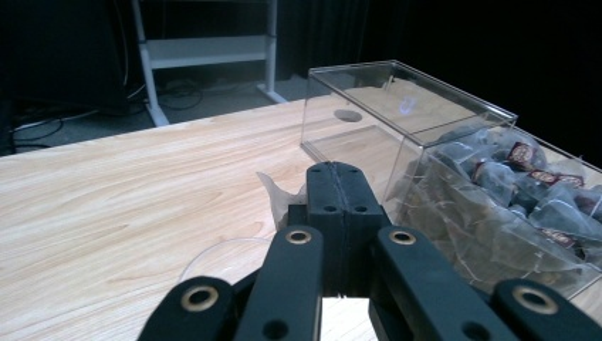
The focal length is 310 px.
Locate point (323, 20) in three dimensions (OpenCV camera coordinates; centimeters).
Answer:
(15.4, -106.1, 216.8)

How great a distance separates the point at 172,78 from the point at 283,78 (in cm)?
76.1

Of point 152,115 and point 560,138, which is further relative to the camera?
point 152,115

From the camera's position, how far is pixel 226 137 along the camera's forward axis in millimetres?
442

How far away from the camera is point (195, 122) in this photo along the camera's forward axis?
46.1 cm

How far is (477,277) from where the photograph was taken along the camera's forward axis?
0.851ft

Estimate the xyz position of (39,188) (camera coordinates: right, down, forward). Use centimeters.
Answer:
(-27.6, 1.8, 32.2)

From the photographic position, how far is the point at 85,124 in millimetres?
1551

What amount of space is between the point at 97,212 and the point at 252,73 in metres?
2.02

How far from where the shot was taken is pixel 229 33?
1805mm

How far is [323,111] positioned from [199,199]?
176 mm

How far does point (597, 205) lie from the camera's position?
0.788ft

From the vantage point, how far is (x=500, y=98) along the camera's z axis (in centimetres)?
98.1

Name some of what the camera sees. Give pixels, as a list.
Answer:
- thin packet [278,193]

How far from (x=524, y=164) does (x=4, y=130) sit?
1.85 meters

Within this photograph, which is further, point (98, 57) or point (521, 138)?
point (98, 57)

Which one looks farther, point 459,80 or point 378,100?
point 459,80

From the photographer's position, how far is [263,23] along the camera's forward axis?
73.48 inches
